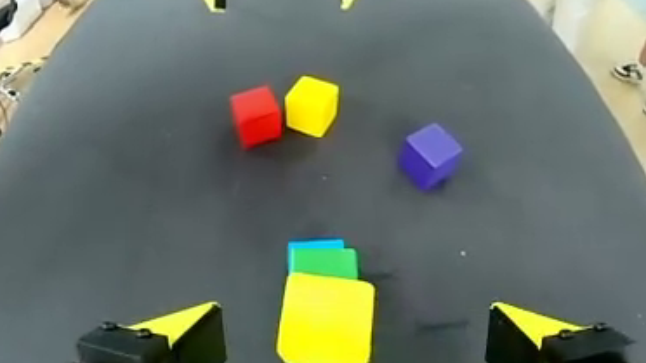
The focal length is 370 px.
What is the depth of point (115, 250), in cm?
20.4
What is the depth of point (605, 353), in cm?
6.0
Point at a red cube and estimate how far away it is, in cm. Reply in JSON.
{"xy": [256, 110], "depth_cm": 25.2}
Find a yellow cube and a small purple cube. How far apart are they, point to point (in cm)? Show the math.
Yellow cube: pixel (313, 98), depth ≈ 26.3 cm
Small purple cube: pixel (429, 157), depth ≈ 24.2 cm
Offset across the image ≈ 9.3 cm
Depth offset = 26.3 - 24.2 = 2.1 cm
Distance = √(offset across the image² + depth offset²) = √(9.3² + 2.1²) = 9.5 cm
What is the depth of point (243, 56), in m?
0.33
